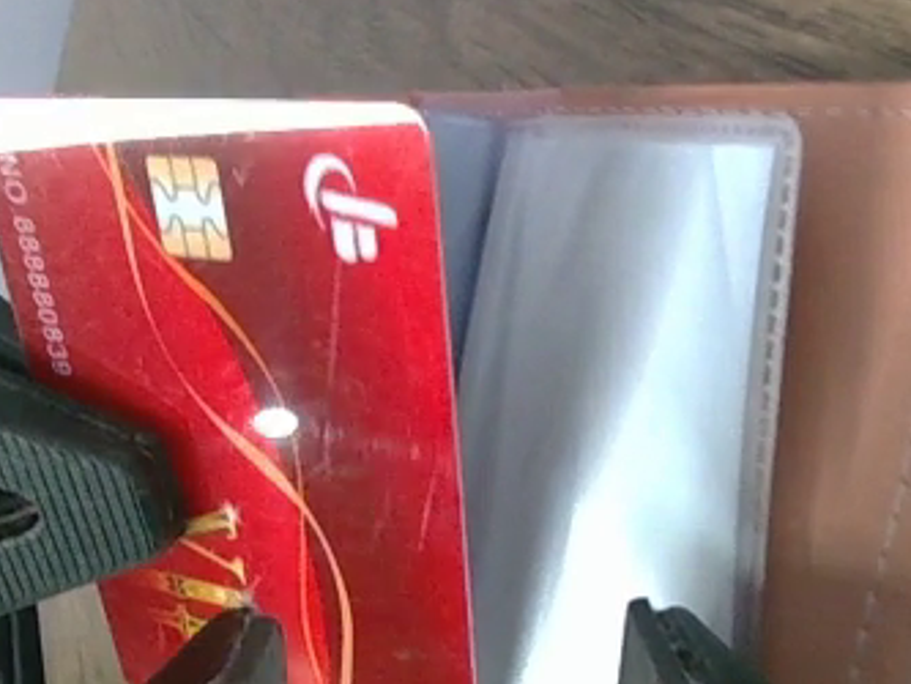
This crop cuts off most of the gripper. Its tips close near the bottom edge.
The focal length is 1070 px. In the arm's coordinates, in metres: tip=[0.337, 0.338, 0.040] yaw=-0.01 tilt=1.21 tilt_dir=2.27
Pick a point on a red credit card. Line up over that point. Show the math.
Red credit card: pixel (225, 264)
Spot straight below the gripper: (627, 671)
Error right in the image ≈ -0.010 m
Error up in the image ≈ 0.038 m
Image right, in the arm's axes = (cos(yaw), sin(yaw)) = (cos(-0.01), sin(-0.01)) = (1.000, -0.010)
Image up, in the arm's axes = (-sin(yaw), cos(yaw)) = (0.010, 1.000)
Move = error right × image right + error up × image up = -0.010 × (1.000, -0.010) + 0.038 × (0.010, 1.000) = (-0.010, 0.038) m
Target = tip + move = (0.337, 0.338) + (-0.010, 0.038) = (0.327, 0.376) m
Length of the move = √((-0.010)² + 0.038²) = 0.039 m
Already lined up (within 0.02 m)? 0.039 ≥ 0.02, so no
